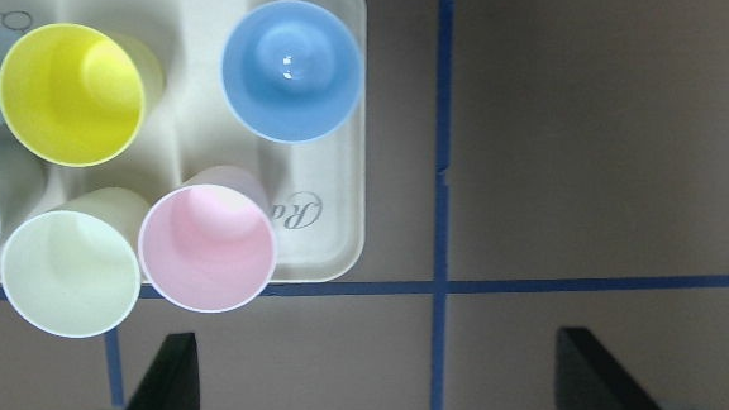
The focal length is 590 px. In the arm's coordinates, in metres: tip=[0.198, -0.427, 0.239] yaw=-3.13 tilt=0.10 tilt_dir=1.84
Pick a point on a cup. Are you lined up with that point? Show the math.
Cup: at (206, 241)
Spot straight below the gripper: (336, 147)
Offset right in the image ≈ -0.082 m
Offset up in the image ≈ -0.046 m
Image right, in the arm's axes = (cos(yaw), sin(yaw)) = (cos(-3.13), sin(-3.13)) = (-1.000, -0.012)
Image up, in the arm's axes = (-sin(yaw), cos(yaw)) = (0.012, -1.000)
Move = offset right · image right + offset up · image up = -0.082 · (-1.000, -0.012) + (-0.046) · (0.012, -1.000) = (0.081, 0.047) m
Goal = tip + move = (0.198, -0.427) + (0.081, 0.047) = (0.279, -0.380) m
Distance to move = √(0.081² + 0.047²) = 0.094 m
Lined up (within 0.02 m)? 0.094 ≥ 0.02, so no
